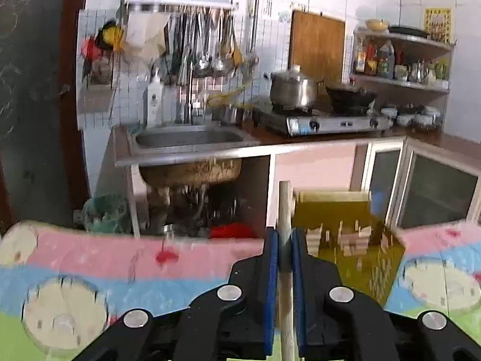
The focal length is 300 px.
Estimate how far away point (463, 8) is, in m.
1.700
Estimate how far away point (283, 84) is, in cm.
142.0
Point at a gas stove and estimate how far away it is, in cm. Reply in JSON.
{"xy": [285, 121], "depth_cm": 133.2}
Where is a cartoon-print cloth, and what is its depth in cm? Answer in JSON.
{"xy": [51, 288], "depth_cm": 31.5}
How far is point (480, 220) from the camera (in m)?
1.356
